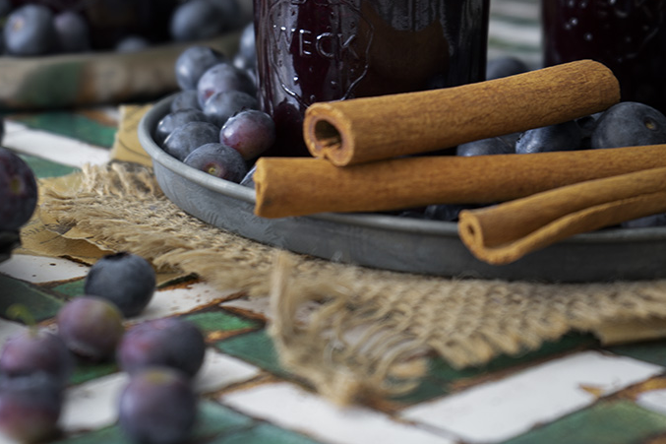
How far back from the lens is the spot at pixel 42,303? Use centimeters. 47.5
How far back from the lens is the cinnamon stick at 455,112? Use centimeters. 48.9
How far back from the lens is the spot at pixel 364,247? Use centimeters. 47.6
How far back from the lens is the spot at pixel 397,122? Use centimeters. 47.9
